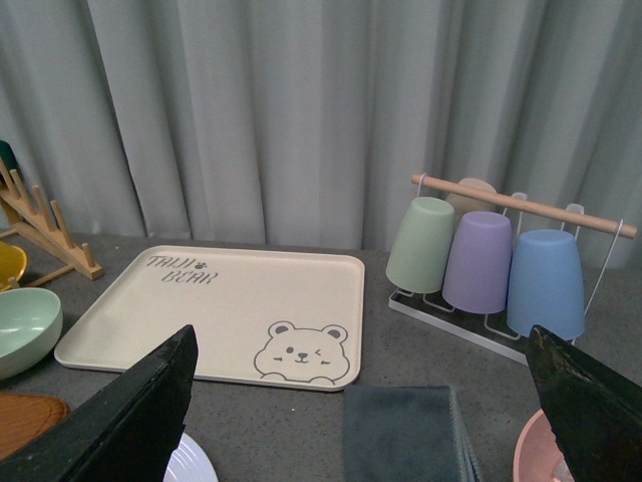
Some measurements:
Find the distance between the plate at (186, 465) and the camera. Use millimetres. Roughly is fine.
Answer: Approx. 340 millimeters
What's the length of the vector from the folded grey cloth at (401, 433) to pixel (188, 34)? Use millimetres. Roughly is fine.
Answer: Approx. 562 millimeters
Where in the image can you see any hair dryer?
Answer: I can't find the hair dryer in this picture.
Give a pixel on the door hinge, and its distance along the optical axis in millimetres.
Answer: I don't see any door hinge in this image.
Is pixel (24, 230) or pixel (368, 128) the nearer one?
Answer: Pixel (368, 128)
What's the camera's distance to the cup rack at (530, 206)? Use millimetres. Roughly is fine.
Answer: Approx. 458 millimeters
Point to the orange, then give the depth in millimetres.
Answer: No orange in view, so I can't say.
